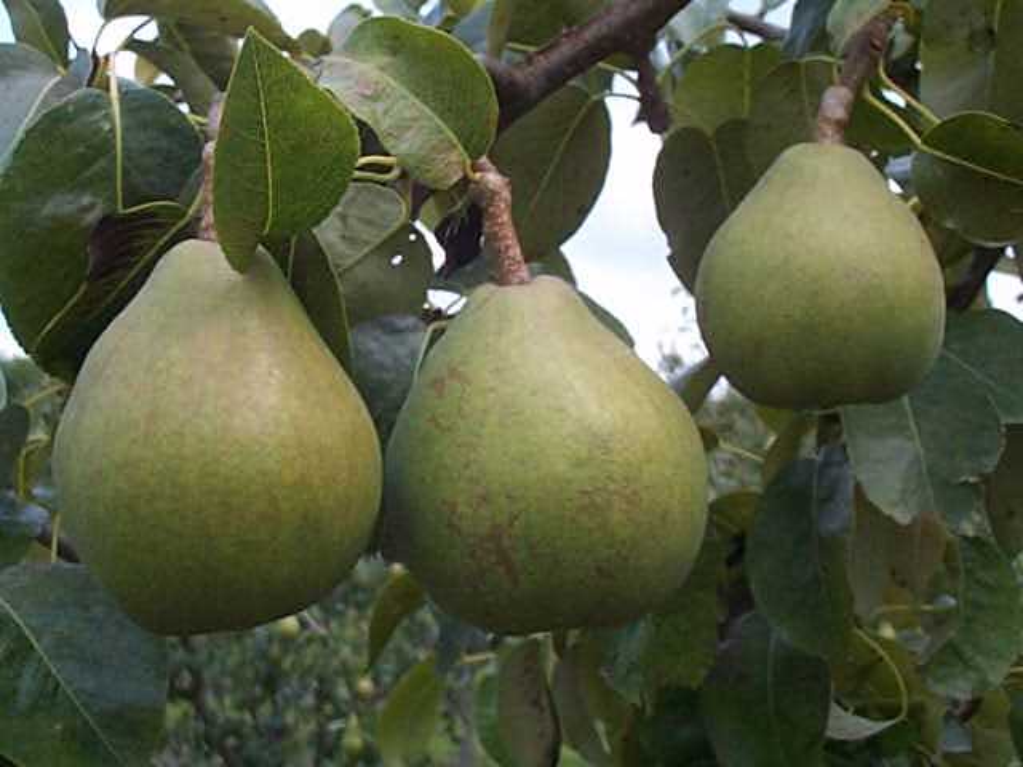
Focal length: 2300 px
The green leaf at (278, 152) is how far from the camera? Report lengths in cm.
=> 54.5 cm.
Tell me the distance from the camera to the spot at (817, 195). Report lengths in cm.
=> 63.9 cm.
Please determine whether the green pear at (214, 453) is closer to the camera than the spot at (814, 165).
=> Yes.
